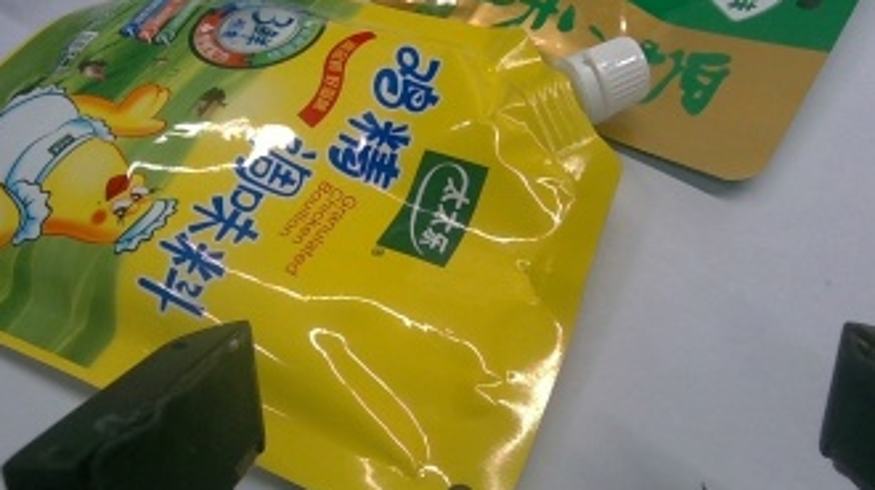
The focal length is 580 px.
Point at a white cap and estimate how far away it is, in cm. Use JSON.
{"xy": [608, 70], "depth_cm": 16.3}
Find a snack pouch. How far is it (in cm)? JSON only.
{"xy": [300, 162], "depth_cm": 15.4}
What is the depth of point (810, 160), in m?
0.173
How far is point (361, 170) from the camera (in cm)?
15.5
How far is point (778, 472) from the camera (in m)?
0.132
